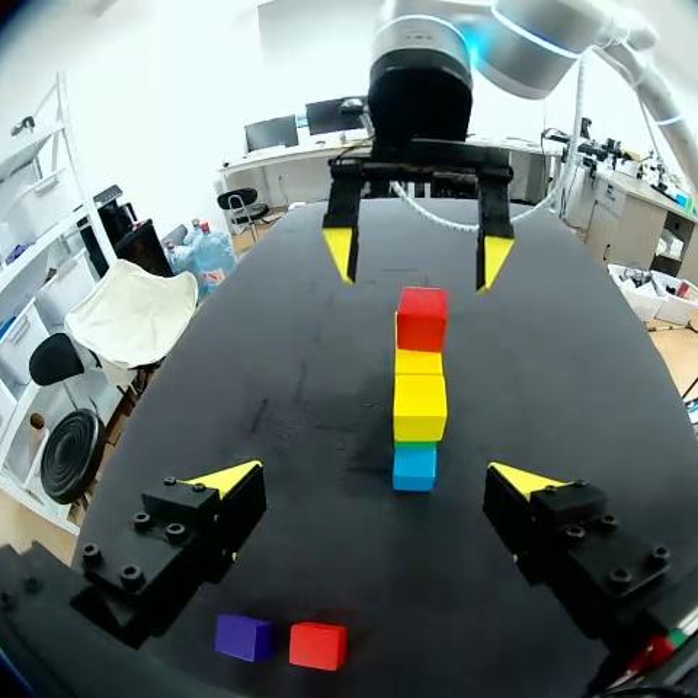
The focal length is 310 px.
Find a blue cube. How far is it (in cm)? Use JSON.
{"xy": [415, 458], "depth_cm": 21.0}
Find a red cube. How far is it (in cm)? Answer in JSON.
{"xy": [422, 309], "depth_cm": 18.9}
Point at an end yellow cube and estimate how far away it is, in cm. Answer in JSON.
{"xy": [419, 393], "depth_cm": 18.0}
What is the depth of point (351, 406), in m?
0.284
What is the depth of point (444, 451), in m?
0.244
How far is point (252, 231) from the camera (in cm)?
218.2
